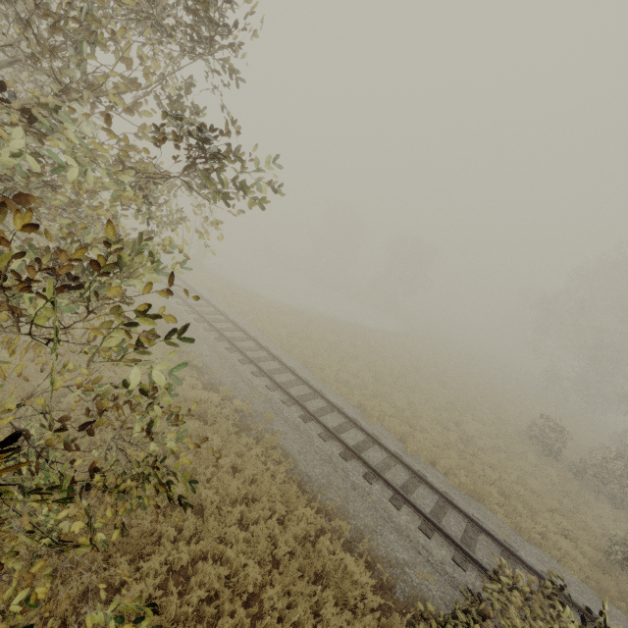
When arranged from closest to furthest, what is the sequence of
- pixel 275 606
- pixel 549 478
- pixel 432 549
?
pixel 275 606 < pixel 432 549 < pixel 549 478

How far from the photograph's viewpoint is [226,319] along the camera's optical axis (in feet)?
57.3

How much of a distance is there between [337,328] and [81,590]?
22416 mm

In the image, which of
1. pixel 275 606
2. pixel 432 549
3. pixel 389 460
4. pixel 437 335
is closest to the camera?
pixel 275 606

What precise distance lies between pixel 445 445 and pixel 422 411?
107 inches

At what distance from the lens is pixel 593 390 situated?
2838 centimetres

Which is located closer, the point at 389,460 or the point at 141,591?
the point at 141,591

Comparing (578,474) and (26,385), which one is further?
(578,474)

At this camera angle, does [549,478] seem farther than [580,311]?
No

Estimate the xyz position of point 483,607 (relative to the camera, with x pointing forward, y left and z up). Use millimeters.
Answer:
(5496, -2963, -5144)

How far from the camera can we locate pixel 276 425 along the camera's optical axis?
10898 mm

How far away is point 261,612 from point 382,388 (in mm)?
12991

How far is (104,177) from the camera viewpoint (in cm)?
256

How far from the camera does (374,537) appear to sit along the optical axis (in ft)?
26.8

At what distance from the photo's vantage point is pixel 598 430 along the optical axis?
91.3 ft

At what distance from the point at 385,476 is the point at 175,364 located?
867cm

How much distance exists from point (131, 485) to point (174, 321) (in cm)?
211

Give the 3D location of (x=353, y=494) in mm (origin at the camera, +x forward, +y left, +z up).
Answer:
(9273, -1174, -5318)

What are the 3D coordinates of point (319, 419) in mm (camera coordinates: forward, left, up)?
(11508, -198, -3866)

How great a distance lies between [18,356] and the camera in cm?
922

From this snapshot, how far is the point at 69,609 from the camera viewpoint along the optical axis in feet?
16.4
